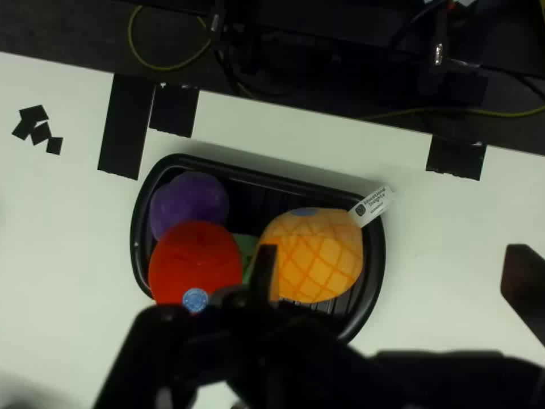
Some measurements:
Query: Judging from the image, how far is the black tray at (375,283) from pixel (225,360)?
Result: 11.3 inches
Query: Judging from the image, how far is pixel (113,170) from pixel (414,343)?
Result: 14.4 inches
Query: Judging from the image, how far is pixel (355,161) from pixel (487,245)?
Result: 5.8 inches
